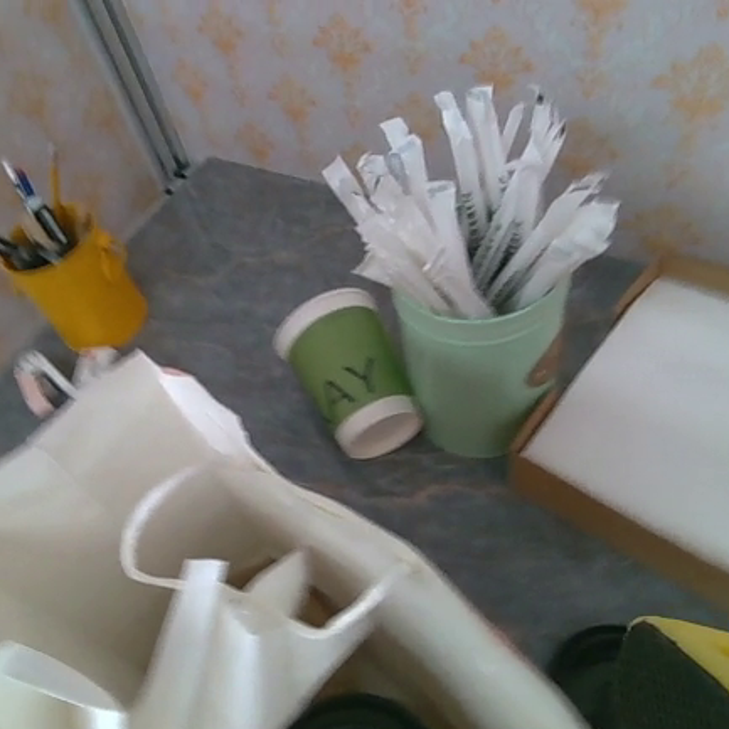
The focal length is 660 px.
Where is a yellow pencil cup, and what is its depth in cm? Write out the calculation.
Pixel: (86, 293)
Edges: (47, 317), (122, 247)
Size in pixels = sqrt((122 - 47)^2 + (317 - 247)^2) = 103 px
Actual size: about 9.6 cm
Depth = focal length * actual size / size in pixels = 660 * 9.6 / 103 = 61.5 cm
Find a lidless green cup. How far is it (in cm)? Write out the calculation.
Pixel: (334, 340)
Edges: (312, 298), (381, 453)
Size in pixels = sqrt((381 - 312)^2 + (453 - 298)^2) = 170 px
Actual size: about 13.0 cm
Depth = focal length * actual size / size in pixels = 660 * 13.0 / 170 = 50.5 cm
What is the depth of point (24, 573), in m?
0.278
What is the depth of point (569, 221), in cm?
32.2
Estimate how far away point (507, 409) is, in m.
0.443
